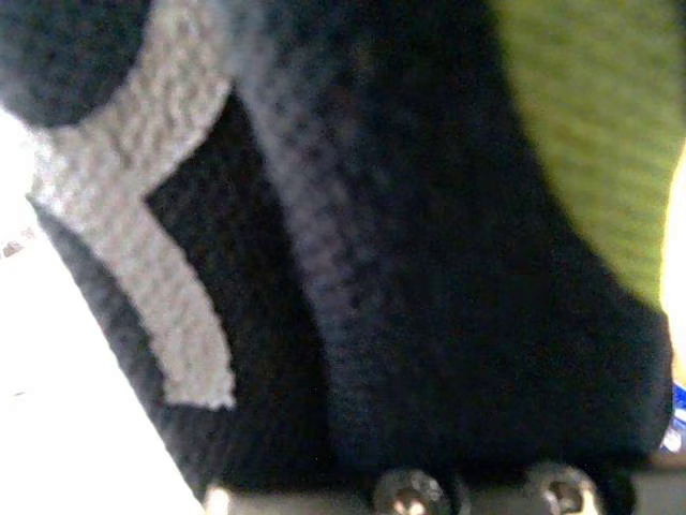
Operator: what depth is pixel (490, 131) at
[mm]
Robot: About 54 millimetres from the camera.
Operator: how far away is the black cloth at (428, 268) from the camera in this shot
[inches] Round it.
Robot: Somewhere near 2 inches.
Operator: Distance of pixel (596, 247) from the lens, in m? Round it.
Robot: Maybe 0.06 metres.
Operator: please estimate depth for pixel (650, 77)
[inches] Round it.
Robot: 2 inches or so.
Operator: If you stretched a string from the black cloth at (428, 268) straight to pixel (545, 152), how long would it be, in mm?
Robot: They're about 21 millimetres apart.
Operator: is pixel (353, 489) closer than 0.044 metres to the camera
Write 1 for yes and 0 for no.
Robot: 0
